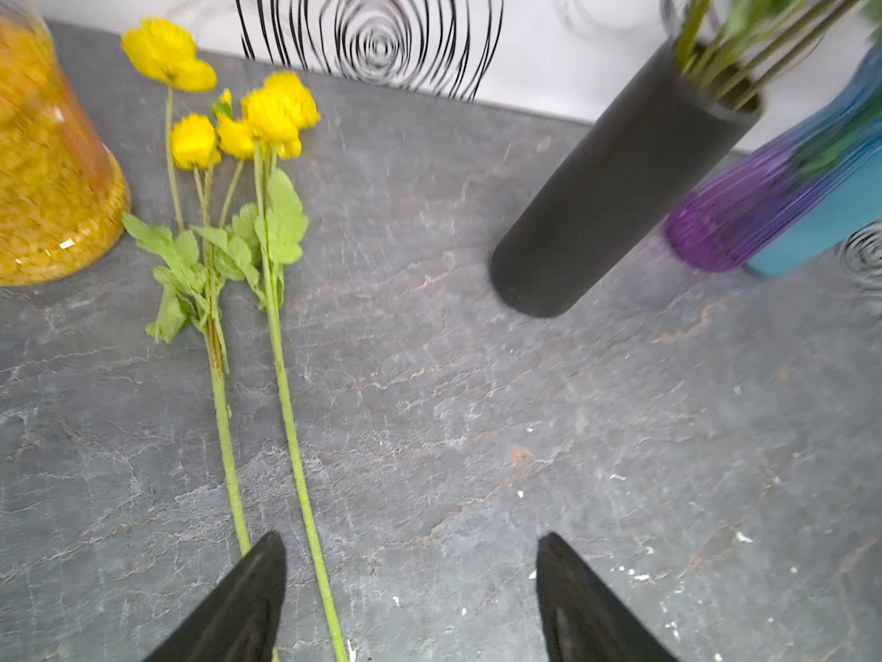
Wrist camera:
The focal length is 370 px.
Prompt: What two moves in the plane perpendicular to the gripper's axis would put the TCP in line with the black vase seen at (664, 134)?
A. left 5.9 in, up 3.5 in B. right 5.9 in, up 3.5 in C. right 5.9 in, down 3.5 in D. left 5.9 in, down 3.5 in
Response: B. right 5.9 in, up 3.5 in

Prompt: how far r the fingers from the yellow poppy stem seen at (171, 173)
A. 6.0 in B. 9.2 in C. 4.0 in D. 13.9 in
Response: D. 13.9 in

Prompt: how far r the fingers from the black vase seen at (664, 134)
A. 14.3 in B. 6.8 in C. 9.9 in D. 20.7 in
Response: C. 9.9 in

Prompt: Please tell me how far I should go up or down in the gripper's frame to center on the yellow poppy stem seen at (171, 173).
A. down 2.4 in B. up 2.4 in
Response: B. up 2.4 in

